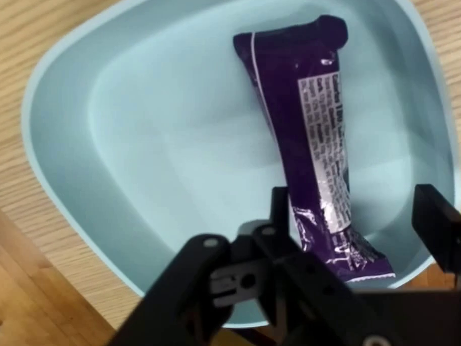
Comparing how far the blue tray and the white label are from the camera, the farther is the blue tray.
At full length, the white label measures close to 7.1 cm.
The 3D distance between the blue tray @ (151, 150) and the white label @ (318, 87) comes to 9.8 cm.
